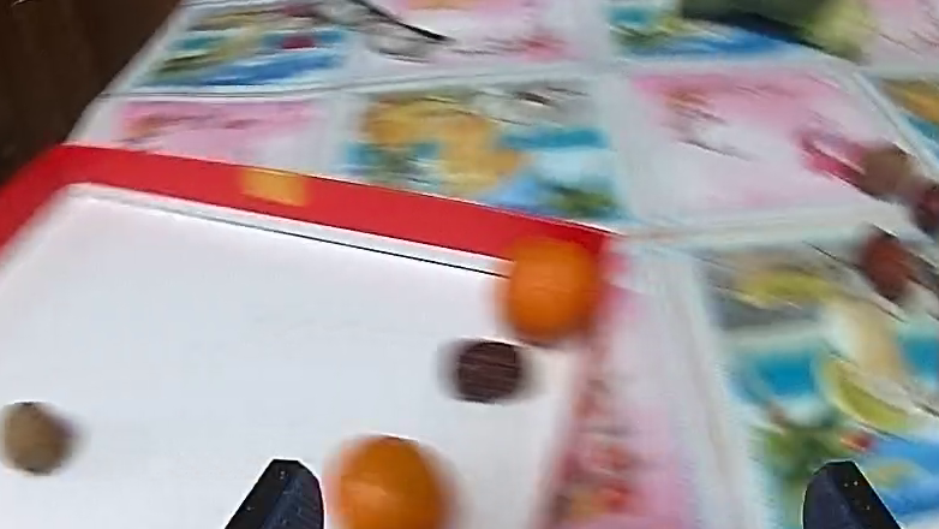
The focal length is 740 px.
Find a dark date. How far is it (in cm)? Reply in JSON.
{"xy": [489, 372], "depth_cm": 20.8}
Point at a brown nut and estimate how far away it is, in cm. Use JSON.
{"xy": [35, 438], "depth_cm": 17.1}
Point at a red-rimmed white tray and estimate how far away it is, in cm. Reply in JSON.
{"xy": [333, 196], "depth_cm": 25.4}
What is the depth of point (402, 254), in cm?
25.9
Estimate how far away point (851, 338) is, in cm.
23.8
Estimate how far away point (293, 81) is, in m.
0.38
